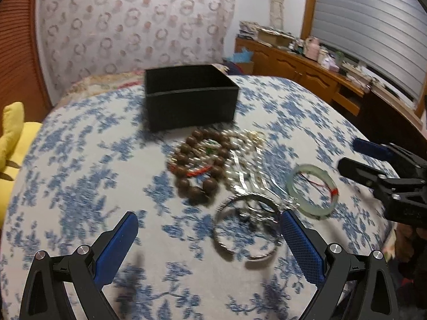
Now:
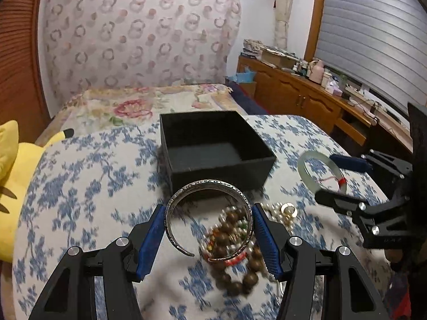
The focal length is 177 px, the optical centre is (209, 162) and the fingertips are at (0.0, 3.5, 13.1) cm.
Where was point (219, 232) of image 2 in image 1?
[183, 144]
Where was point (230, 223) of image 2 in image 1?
[194, 138]
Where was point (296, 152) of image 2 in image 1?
[274, 101]
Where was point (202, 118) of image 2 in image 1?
[182, 71]
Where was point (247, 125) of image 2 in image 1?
[223, 75]
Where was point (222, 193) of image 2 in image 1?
[193, 123]
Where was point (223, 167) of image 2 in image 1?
[189, 92]
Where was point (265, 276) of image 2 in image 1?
[228, 188]
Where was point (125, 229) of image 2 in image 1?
[107, 153]
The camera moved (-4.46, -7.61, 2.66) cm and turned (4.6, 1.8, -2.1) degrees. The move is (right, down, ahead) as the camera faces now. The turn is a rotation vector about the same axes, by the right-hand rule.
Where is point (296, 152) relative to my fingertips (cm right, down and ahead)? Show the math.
In image 1: (274, 101)
Lens distortion: too large to triangulate
Estimated depth ~ 32.3 cm
Right of the camera ~ 17.4 cm
Down from the camera ~ -2.0 cm
Offset = (right, down, depth) - fingertips = (17.4, -2.0, 32.3) - (0.0, 3.5, 13.1) = (17.4, -5.5, 19.2) cm
If I closed now, would that point be between the fingertips? no
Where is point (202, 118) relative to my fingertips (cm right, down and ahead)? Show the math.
In image 1: (182, 71)
Lens distortion: too large to triangulate
Estimated depth ~ 27.8 cm
Right of the camera ~ -1.0 cm
Down from the camera ~ -7.2 cm
Offset = (right, down, depth) - fingertips = (-1.0, -7.2, 27.8) - (0.0, 3.5, 13.1) = (-1.0, -10.7, 14.7) cm
If I closed now, would that point be between the fingertips? no
